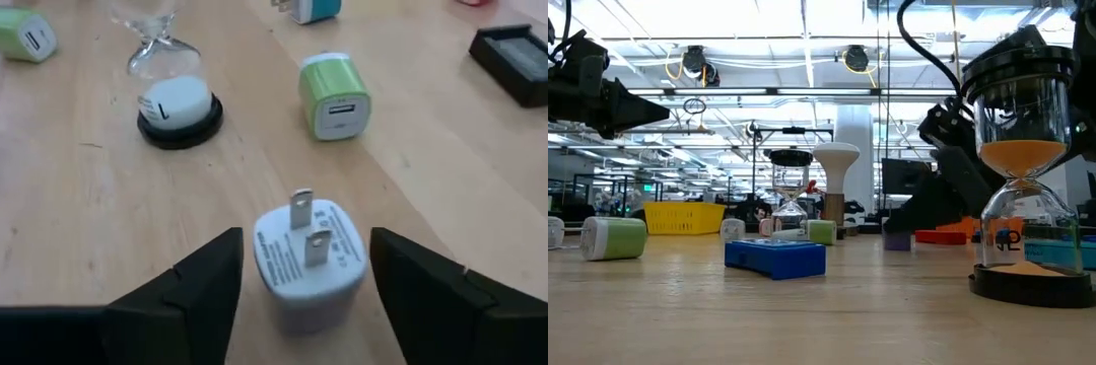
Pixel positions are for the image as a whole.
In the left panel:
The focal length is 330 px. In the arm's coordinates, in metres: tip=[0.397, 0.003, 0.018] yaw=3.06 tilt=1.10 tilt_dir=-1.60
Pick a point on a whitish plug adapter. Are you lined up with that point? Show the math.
Whitish plug adapter: at (310, 253)
Going straight down, the gripper lands at: (306, 239)
Error right in the picture ≈ 0.000 m
Error up in the picture ≈ -0.016 m
Picture right, in the arm's axes = (cos(yaw), sin(yaw)) = (cos(3.06), sin(3.06)) = (-0.997, 0.082)
Picture up, in the arm's axes = (-sin(yaw), cos(yaw)) = (-0.082, -0.997)
Move = error right · picture right + error up · picture up = 0.000 · (-0.997, 0.082) + (-0.016) · (-0.082, -0.997) = (0.001, 0.016) m
New position = tip + move = (0.397, 0.003) + (0.001, 0.016) = (0.398, 0.019) m
Length of the move = √(0.001² + 0.016²) = 0.016 m
Lined up (within 0.02 m)? 0.016 < 0.02, so yes
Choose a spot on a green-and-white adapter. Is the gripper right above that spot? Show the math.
Green-and-white adapter: at (334, 96)
Going straight down, the gripper lands at: (306, 239)
Error right in the picture ≈ 0.017 m
Error up in the picture ≈ 0.070 m
Picture right, in the arm's axes = (cos(yaw), sin(yaw)) = (cos(3.06), sin(3.06)) = (-0.997, 0.082)
Picture up, in the arm's axes = (-sin(yaw), cos(yaw)) = (-0.082, -0.997)
Move = error right · picture right + error up · picture up = 0.017 · (-0.997, 0.082) + 0.070 · (-0.082, -0.997) = (-0.023, -0.068) m
New position = tip + move = (0.397, 0.003) + (-0.023, -0.068) = (0.374, -0.065) m
Length of the move = √((-0.023)² + (-0.068)²) = 0.072 m
Lined up (within 0.02 m)? 0.072 ≥ 0.02, so no
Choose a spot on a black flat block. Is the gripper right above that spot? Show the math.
Black flat block: at (530, 66)
Going straight down, the gripper lands at: (306, 239)
Error right in the picture ≈ 0.134 m
Error up in the picture ≈ 0.115 m
Picture right, in the arm's axes = (cos(yaw), sin(yaw)) = (cos(3.06), sin(3.06)) = (-0.997, 0.082)
Picture up, in the arm's axes = (-sin(yaw), cos(yaw)) = (-0.082, -0.997)
Move = error right · picture right + error up · picture up = 0.134 · (-0.997, 0.082) + 0.115 · (-0.082, -0.997) = (-0.143, -0.104) m
New position = tip + move = (0.397, 0.003) + (-0.143, -0.104) = (0.254, -0.101) m
Length of the move = √((-0.143)² + (-0.104)²) = 0.177 m
Lined up (within 0.02 m)? 0.177 ≥ 0.02, so no
